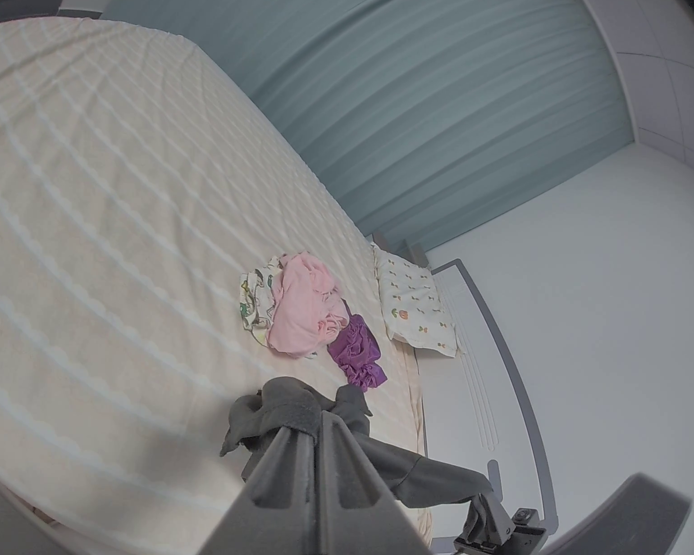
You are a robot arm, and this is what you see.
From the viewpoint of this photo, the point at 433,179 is 152.3 cm away.
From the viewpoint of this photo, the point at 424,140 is 136.4 cm away.
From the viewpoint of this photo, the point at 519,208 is 152.6 cm away.
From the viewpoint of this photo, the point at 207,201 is 43.6 cm away.
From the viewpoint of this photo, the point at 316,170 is 149.9 cm away.
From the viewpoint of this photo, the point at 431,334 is 101.8 cm away.
